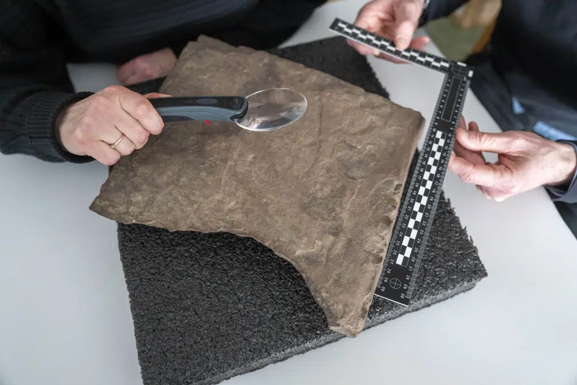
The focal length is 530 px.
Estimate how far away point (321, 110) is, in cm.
57.7
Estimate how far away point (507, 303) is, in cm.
59.9
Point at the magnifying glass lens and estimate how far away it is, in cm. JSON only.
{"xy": [272, 109], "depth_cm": 57.1}
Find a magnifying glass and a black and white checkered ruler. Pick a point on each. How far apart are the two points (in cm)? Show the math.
Magnifying glass: pixel (237, 109), depth ≈ 51.8 cm
Black and white checkered ruler: pixel (426, 164), depth ≈ 59.0 cm
Difference in the image plane ≈ 20.9 cm
Depth difference = 59.0 − 51.8 = 7.2 cm
Total distance = √(difference in the image plane² + depth difference²) = √(20.9² + 7.2²) = 22.1 cm
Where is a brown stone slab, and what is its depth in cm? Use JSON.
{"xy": [279, 175], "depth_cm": 54.2}
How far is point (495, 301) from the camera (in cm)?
60.0
